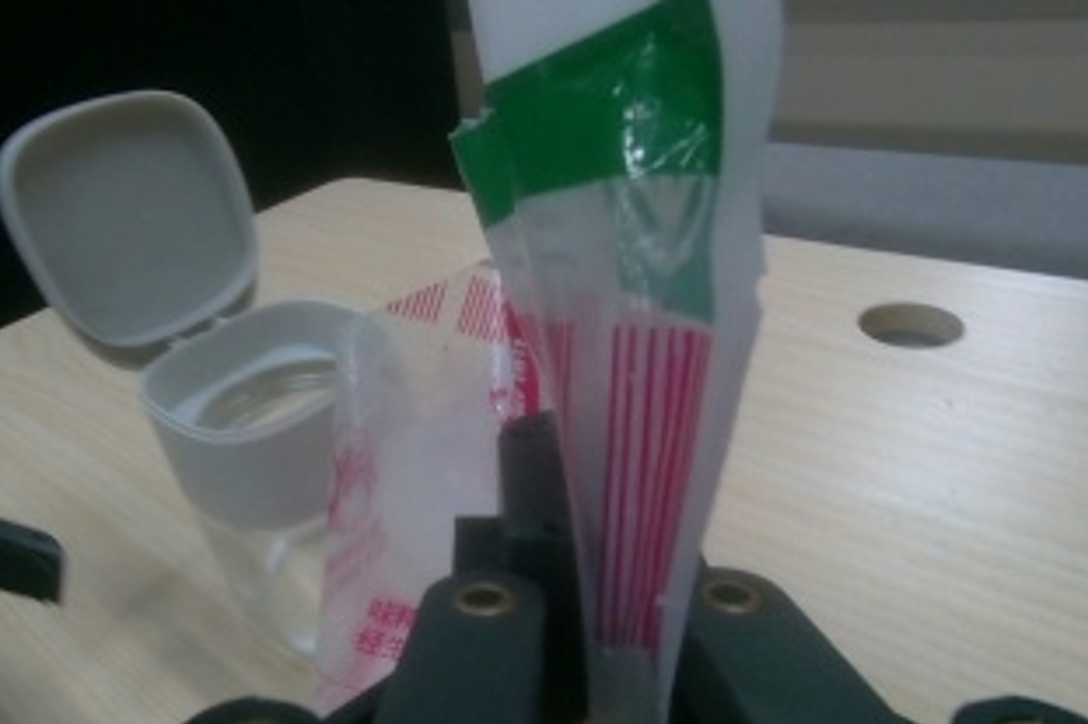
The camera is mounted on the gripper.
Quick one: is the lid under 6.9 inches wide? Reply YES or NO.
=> YES
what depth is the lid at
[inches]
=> I'd estimate 9.3 inches.
